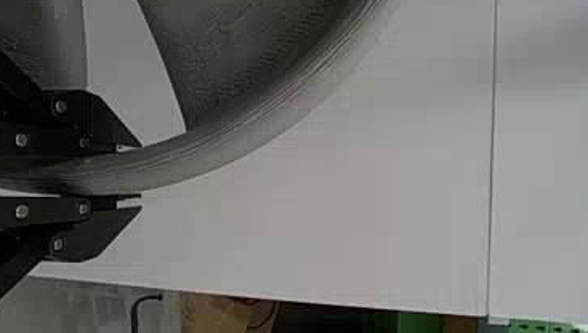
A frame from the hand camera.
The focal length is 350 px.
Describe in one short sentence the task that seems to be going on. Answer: A gripper seems to be grasping or handling the rim of a curved grey object over a white surface.
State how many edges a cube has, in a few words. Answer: Twelve edges
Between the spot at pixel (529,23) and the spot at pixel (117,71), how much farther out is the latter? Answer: around 6.9 centimeters
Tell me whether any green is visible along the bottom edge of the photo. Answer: Yes, at the bottom right.
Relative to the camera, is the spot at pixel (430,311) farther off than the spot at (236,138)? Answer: yes
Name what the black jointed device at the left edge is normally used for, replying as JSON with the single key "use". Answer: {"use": "gripping and holding objects"}
